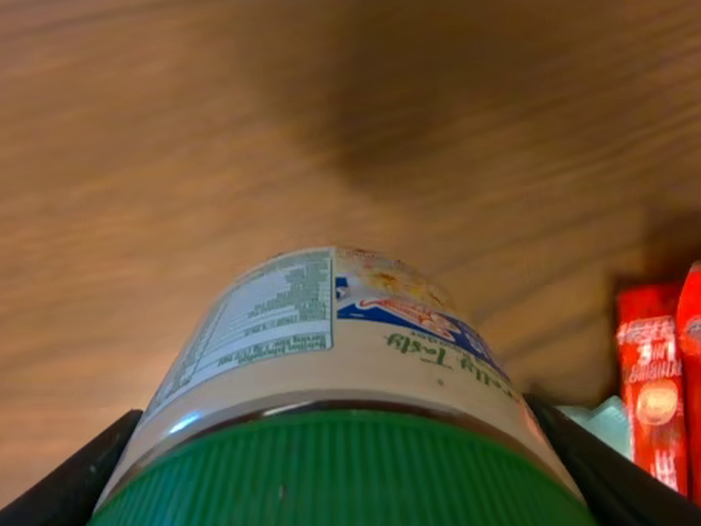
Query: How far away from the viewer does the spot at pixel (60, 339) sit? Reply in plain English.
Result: The camera depth at the spot at pixel (60, 339) is 0.227 m.
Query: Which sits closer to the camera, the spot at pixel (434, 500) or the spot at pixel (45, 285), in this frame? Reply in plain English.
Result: Of the spot at pixel (434, 500) and the spot at pixel (45, 285), the camera is closer to the spot at pixel (434, 500).
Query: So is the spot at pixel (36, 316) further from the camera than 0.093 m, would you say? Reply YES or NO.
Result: YES
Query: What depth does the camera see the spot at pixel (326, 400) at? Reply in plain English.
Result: Measured from the camera, the spot at pixel (326, 400) is 0.064 m away.
